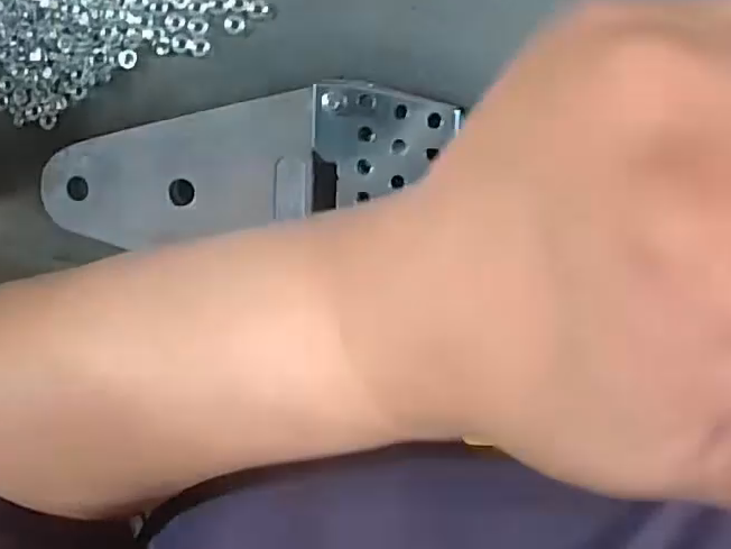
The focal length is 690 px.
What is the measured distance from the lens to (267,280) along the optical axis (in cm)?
14.4

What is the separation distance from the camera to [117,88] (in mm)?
232

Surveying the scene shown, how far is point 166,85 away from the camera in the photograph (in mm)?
231

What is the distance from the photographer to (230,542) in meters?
0.184

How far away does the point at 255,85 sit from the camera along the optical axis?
0.233 metres

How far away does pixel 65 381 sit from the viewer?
16.2cm
